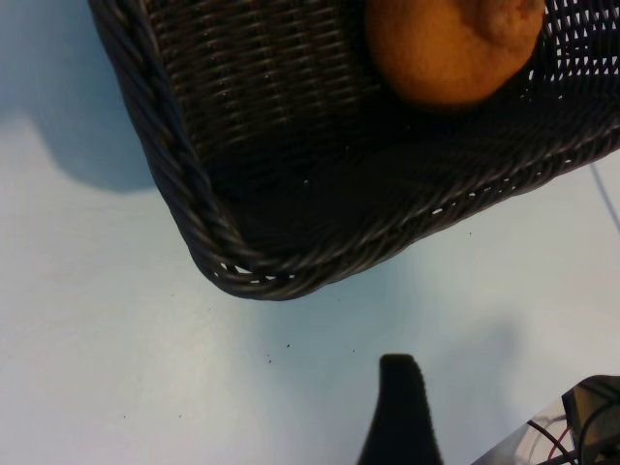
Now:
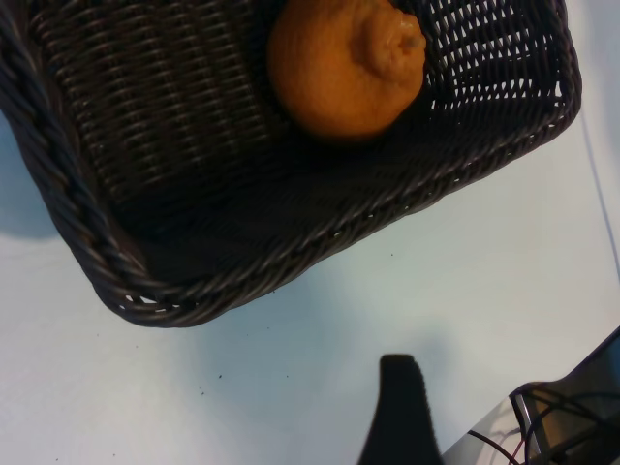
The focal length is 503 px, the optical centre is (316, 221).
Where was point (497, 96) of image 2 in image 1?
[606, 71]
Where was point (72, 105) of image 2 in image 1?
[162, 53]
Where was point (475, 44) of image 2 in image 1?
[586, 12]
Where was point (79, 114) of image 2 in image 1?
[169, 64]
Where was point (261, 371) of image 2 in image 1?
[328, 344]
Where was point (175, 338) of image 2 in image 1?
[248, 304]
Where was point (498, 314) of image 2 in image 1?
[568, 303]
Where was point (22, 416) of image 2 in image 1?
[97, 370]
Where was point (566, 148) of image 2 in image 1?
out of view
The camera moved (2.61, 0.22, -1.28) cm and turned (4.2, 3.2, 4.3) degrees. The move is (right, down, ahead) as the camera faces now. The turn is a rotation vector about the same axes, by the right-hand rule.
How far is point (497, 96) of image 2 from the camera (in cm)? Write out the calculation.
Same point in image 1: (606, 71)
Lens distortion: small
With the camera's turn undone = (606, 71) rotated by (-4.2, -3.2, -4.3) degrees = (554, 95)
Shift in x = 554 - 497 = 57 px
Pixels from centre = 554 - 316 = 238 px
Depth = (focal length × move right - pixels from centre × move ahead) / shift = (503 × 2.61 - 238 × (-1.28)) / 57 = (1312.83 - (-304.64)) / 57 = 1617.47 / 57 = 28.4 cm
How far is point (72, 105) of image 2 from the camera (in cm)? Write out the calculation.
Same point in image 1: (162, 53)
Lens distortion: small
With the camera's turn undone = (162, 53) rotated by (-4.2, -3.2, -4.3) degrees = (123, 103)
Shift in x = 123 - 72 = 51 px
Pixels from centre = 123 - 316 = -193 px
Depth = (focal length × move right - pixels from centre × move ahead) / shift = (503 × 2.61 - (-193) × (-1.28)) / 51 = (1312.83 - 247.04) / 51 = 1065.79 / 51 = 20.9 cm
